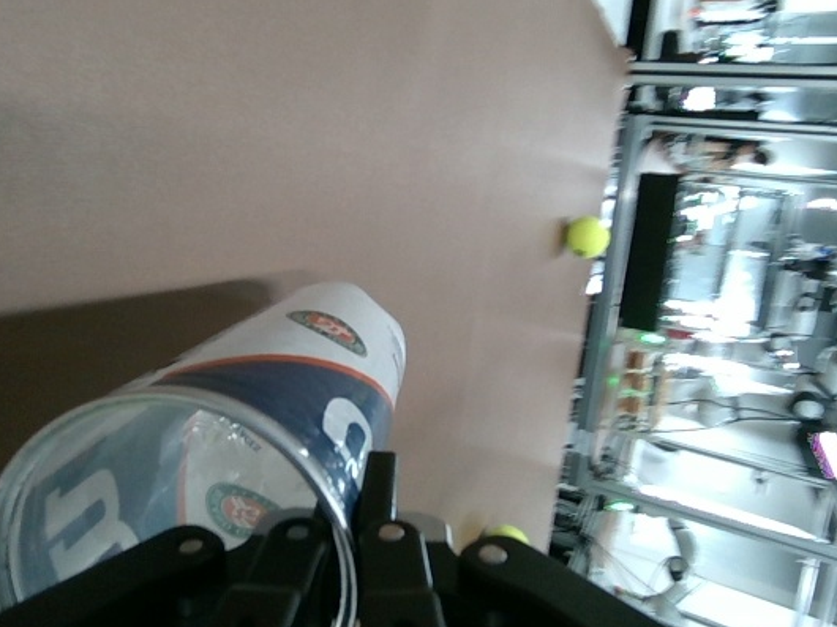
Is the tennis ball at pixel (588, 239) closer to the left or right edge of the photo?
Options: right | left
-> right
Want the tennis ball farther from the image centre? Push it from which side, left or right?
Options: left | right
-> left
